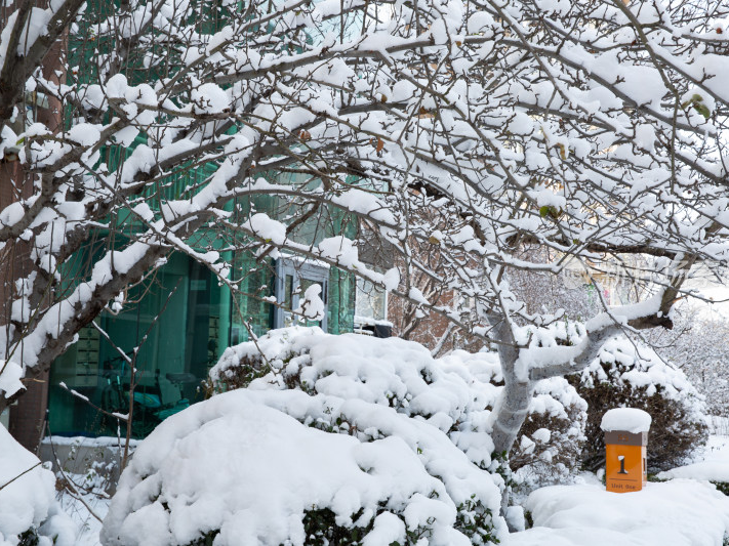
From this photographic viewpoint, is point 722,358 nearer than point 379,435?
No

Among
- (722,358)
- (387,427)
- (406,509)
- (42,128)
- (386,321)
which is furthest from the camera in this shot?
(722,358)

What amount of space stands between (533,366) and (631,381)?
15.8 feet

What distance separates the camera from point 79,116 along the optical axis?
14.6ft

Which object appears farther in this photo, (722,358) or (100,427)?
(722,358)

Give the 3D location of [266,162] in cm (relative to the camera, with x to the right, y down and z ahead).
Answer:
(-67, -75, 455)

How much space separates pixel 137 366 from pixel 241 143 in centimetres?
698

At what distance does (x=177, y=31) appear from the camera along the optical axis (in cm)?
445

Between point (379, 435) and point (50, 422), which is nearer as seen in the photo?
point (379, 435)

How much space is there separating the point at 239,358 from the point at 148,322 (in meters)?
2.85

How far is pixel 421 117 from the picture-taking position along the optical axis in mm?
3904

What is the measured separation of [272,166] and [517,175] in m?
1.72

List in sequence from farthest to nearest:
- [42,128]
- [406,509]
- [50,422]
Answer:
1. [50,422]
2. [406,509]
3. [42,128]

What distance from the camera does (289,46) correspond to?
4.88 meters

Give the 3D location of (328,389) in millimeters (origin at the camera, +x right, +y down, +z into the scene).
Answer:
(-239, 781, 4460)

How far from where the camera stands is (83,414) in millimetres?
9529

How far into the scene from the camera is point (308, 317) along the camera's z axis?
11.2 feet

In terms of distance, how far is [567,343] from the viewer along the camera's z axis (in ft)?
29.6

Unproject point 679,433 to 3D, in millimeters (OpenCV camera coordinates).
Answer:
(4834, 2472, 10128)

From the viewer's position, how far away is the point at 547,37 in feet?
12.9

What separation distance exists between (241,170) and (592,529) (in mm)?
3754

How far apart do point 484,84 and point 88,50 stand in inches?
161

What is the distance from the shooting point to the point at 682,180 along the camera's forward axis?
3618 millimetres
